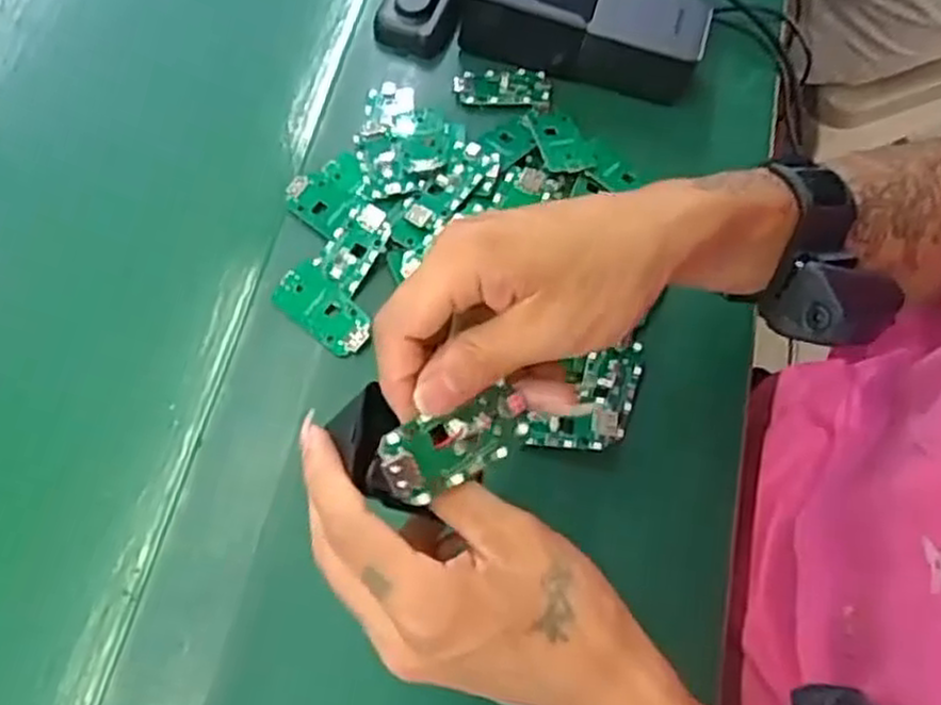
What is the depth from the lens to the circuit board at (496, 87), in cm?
54.6
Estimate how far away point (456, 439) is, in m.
0.304
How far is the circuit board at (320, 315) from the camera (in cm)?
47.4
